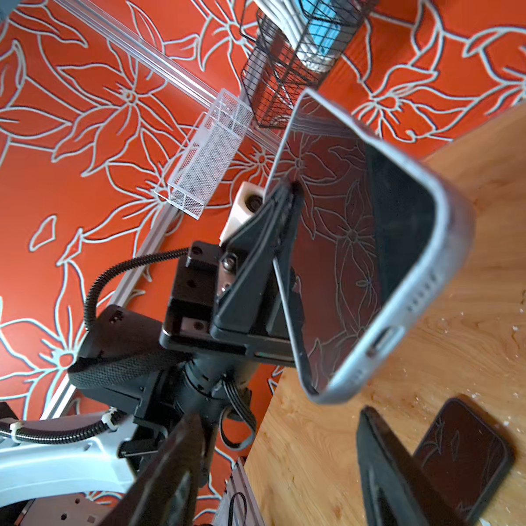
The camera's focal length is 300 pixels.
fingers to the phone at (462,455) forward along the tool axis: 10.4 cm.
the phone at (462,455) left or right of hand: Right.
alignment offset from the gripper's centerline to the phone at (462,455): 17.1 cm right and 19.4 cm down.
